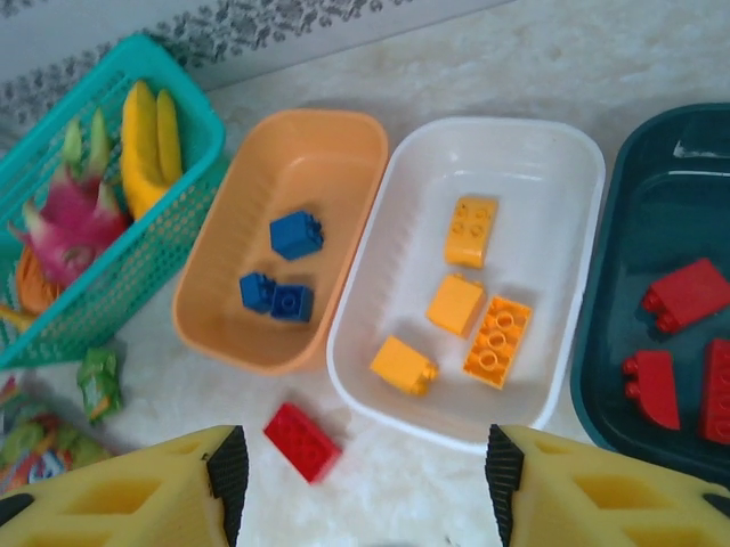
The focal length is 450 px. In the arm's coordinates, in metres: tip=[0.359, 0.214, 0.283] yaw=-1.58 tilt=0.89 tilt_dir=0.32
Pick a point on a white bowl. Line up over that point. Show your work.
White bowl: pixel (536, 160)
Spot straight below the gripper: (505, 452)
Gap right in the image ≈ 0.053 m
Gap up in the image ≈ 0.224 m
Image right, in the arm's axes = (cos(yaw), sin(yaw)) = (cos(-1.58), sin(-1.58)) = (-0.009, -1.000)
Image up, in the arm's axes = (-sin(yaw), cos(yaw)) = (1.000, -0.009)
Move = gap right × image right + gap up × image up = 0.053 × (-0.009, -1.000) + 0.224 × (1.000, -0.009) = (0.224, -0.055) m
Goal = tip + move = (0.359, 0.214) + (0.224, -0.055) = (0.583, 0.159) m
Distance to move = √(0.224² + (-0.055)²) = 0.231 m
Already lined up (within 0.02 m)? 0.231 ≥ 0.02, so no
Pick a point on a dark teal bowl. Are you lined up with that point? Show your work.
Dark teal bowl: pixel (656, 217)
Spot straight below the gripper: (505, 452)
Gap right in the image ≈ 0.132 m
Gap up in the image ≈ 0.168 m
Image right, in the arm's axes = (cos(yaw), sin(yaw)) = (cos(-1.58), sin(-1.58)) = (-0.009, -1.000)
Image up, in the arm's axes = (-sin(yaw), cos(yaw)) = (1.000, -0.009)
Move = gap right × image right + gap up × image up = 0.132 × (-0.009, -1.000) + 0.168 × (1.000, -0.009) = (0.167, -0.134) m
Goal = tip + move = (0.359, 0.214) + (0.167, -0.134) = (0.526, 0.080) m
Distance to move = √(0.167² + (-0.134)²) = 0.214 m
Lined up (within 0.02 m)? 0.214 ≥ 0.02, so no
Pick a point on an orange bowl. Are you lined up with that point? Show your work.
Orange bowl: pixel (308, 148)
Spot straight below the gripper: (505, 452)
Gap right in the image ≈ -0.165 m
Gap up in the image ≈ 0.302 m
Image right, in the arm's axes = (cos(yaw), sin(yaw)) = (cos(-1.58), sin(-1.58)) = (-0.009, -1.000)
Image up, in the arm's axes = (-sin(yaw), cos(yaw)) = (1.000, -0.009)
Move = gap right × image right + gap up × image up = -0.165 × (-0.009, -1.000) + 0.302 × (1.000, -0.009) = (0.303, 0.162) m
Goal = tip + move = (0.359, 0.214) + (0.303, 0.162) = (0.662, 0.376) m
Distance to move = √(0.303² + 0.162²) = 0.344 m
Lined up (within 0.02 m)? 0.344 ≥ 0.02, so no
